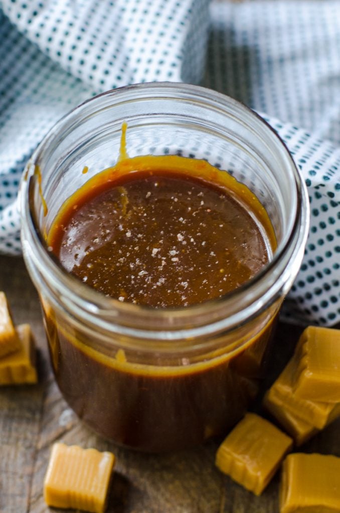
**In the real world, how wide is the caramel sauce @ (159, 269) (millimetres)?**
67

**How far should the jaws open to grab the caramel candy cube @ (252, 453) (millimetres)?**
21

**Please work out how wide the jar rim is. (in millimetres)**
74

